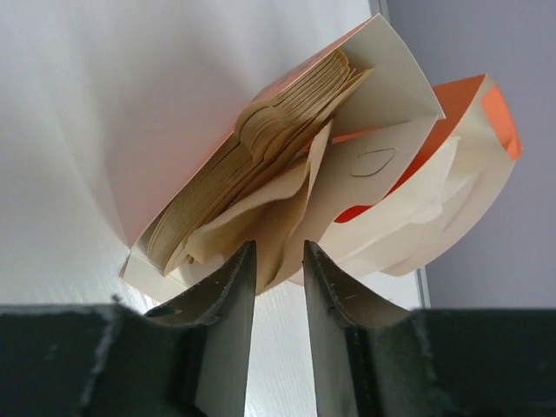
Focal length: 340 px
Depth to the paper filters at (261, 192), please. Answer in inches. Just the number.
6.0

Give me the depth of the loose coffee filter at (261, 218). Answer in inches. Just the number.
7.0

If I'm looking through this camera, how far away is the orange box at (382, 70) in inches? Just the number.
6.1

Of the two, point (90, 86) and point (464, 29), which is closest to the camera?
point (90, 86)

